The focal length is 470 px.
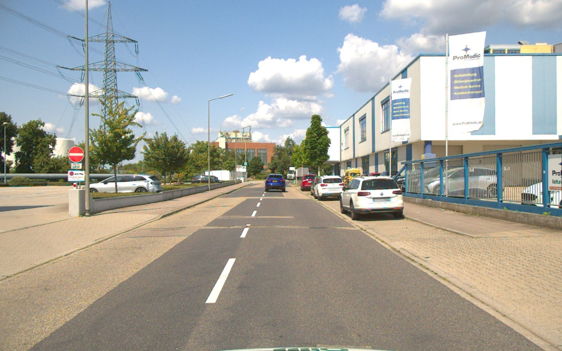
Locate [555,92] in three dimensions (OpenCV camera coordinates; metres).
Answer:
(21.79, -6.18, 38.12)

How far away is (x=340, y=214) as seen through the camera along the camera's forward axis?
1928cm

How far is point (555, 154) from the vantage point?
38.9ft

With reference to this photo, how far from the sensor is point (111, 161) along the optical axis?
25.3 metres

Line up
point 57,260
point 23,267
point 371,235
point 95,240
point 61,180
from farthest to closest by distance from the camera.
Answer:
point 61,180 > point 371,235 > point 95,240 > point 57,260 > point 23,267

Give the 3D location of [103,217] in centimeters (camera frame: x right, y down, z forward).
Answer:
(-665, 156, 1728)

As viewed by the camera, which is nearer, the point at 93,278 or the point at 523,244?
the point at 93,278

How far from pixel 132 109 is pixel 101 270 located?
1963cm

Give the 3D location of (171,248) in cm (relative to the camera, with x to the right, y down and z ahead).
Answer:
(-242, 153, 1001)

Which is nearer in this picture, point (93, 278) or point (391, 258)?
point (93, 278)

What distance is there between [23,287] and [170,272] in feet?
6.73

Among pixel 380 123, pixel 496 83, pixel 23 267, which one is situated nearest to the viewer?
pixel 23 267

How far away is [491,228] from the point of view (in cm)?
1193

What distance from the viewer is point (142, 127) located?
26565 millimetres

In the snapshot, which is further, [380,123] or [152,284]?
[380,123]

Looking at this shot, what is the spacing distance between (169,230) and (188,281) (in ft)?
22.1

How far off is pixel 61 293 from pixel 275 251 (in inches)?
164

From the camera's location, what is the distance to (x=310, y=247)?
10.0 m

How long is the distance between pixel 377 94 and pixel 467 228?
146 ft

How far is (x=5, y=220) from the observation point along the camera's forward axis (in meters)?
15.9

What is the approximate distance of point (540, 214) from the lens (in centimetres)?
1186

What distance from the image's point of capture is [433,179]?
2086 centimetres

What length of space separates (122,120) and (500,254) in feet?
69.6
